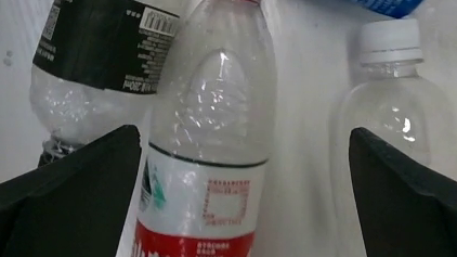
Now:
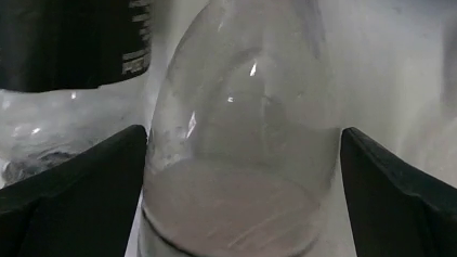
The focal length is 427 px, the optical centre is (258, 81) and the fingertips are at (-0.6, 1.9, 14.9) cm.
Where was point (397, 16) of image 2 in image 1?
[316, 29]
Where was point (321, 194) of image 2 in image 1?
[269, 128]
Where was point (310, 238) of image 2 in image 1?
[264, 155]
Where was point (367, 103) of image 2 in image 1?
[301, 86]
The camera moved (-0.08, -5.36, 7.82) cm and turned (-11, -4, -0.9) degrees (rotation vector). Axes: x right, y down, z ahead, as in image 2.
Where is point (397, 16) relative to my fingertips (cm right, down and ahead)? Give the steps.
Match in image 1: (316, 29)
Lens distortion: small
Corrected for the turn = (316, 29) rotated by (11, 4, 0.9) degrees = (352, -57)
Disparity in y = -57 - 16 = -73 px
Pixels from centre = -57 - 81 = -138 px
Depth = (focal length · move down - pixels from centre · move ahead) / disparity = (427 · (-5.36) - (-138) · 7.82) / (-73) = (-2288.72 - (-1079.16)) / (-73) = -1209.56 / (-73) = 16.6 cm
Right of the camera = (x - centre x) · depth / focal length = (397 - 258) · 16.6 / 427 = 5.4 cm
Down from the camera = (y - centre y) · depth / focal length = (16 - 81) · 16.6 / 427 = -2.5 cm
From the fingertips = (right, down, depth) - fingertips = (5.4, -2.5, 16.6) - (-0.6, 1.9, 14.9) = (6.0, -4.4, 1.7) cm
Would the fingertips close on that exact spot? no
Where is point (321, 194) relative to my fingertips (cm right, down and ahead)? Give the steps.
Match in image 1: (269, 128)
Lens distortion: small
Corrected for the turn = (269, 128) rotated by (11, 4, 0.9) degrees = (299, 46)
Disparity in y = 46 - 194 = -148 px
Pixels from centre = 46 - 81 = -35 px
Depth = (focal length · move down - pixels from centre · move ahead) / disparity = (427 · (-5.36) - (-35) · 7.82) / (-148) = (-2288.72 - (-273.7)) / (-148) = -2015.02 / (-148) = 13.6 cm
Right of the camera = (x - centre x) · depth / focal length = (321 - 258) · 13.6 / 427 = 2.0 cm
Down from the camera = (y - centre y) · depth / focal length = (194 - 81) · 13.6 / 427 = 3.6 cm
From the fingertips = (right, down, depth) - fingertips = (2.0, 3.6, 13.6) - (-0.6, 1.9, 14.9) = (2.6, 1.7, -1.3) cm
Would the fingertips close on that exact spot? maybe
